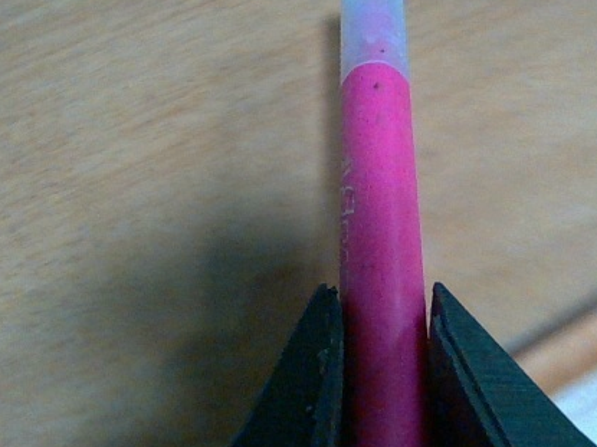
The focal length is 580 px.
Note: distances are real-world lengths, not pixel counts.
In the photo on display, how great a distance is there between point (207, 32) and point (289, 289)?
0.085m

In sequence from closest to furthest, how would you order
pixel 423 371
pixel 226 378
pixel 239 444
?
pixel 239 444 → pixel 423 371 → pixel 226 378

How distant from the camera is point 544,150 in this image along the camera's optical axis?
149 millimetres

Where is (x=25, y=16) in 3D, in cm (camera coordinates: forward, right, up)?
(17.7, -8.4, 6.4)

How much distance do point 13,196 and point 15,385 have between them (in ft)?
0.159

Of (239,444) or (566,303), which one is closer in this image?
(239,444)

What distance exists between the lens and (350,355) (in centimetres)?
8.9

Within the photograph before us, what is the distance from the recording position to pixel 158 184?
15.1 centimetres

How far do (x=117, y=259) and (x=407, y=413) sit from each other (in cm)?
8.7

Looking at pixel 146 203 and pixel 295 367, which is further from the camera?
pixel 146 203

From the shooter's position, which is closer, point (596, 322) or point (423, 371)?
point (423, 371)

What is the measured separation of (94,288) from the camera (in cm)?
13.9

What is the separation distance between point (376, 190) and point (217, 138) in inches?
2.62

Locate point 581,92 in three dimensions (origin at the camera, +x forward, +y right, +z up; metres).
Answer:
(0.157, 0.080, 0.037)

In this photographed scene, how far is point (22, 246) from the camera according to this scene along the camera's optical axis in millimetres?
144

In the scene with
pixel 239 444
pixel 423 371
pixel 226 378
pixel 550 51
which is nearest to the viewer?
pixel 239 444

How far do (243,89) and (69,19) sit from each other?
62 mm

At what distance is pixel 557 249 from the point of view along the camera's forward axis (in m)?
0.137

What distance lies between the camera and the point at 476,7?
173 millimetres

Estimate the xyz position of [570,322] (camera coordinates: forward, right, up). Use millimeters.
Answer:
(133, 64, -23)

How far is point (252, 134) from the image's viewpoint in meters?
0.156

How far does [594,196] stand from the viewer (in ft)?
0.467

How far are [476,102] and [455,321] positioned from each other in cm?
9.0
